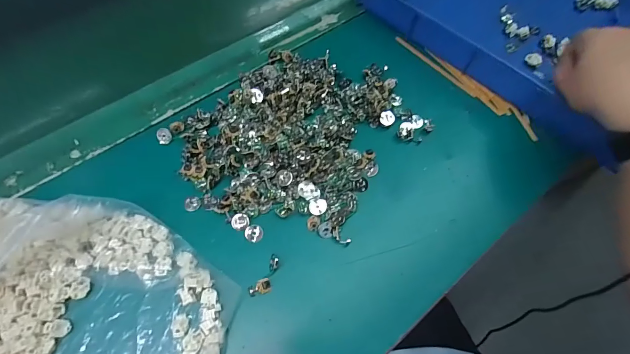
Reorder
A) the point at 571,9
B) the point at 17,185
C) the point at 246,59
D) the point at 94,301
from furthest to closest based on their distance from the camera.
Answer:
1. the point at 571,9
2. the point at 246,59
3. the point at 17,185
4. the point at 94,301

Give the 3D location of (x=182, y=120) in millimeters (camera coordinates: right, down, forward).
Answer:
(-136, -58, 355)

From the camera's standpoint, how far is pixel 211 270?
29.1 centimetres

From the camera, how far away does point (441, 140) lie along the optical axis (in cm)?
36.8

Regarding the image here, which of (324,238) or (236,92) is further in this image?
(236,92)

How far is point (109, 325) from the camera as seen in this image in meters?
0.28

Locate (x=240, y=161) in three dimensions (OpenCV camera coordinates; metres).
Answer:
(-0.072, -0.015, 0.336)

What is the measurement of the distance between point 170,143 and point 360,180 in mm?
196

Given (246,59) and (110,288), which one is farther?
(246,59)

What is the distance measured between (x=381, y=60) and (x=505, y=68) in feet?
0.44

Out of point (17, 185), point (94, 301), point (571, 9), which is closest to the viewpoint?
point (94, 301)

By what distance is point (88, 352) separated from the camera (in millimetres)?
267

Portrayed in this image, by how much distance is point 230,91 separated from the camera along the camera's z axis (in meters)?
0.38

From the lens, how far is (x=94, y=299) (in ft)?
0.92

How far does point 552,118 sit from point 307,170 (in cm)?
26.7

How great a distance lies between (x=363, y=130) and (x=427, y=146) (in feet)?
0.23

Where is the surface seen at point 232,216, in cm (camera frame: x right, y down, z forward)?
(-7.6, 3.6, 31.6)

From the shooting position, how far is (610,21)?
18.10 inches

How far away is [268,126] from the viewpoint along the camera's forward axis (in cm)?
34.5

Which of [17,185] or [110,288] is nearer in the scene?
[110,288]

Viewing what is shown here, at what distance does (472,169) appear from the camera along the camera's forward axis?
35.4 cm

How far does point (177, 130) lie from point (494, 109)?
13.68 inches

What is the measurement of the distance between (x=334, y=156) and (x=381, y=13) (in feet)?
0.69
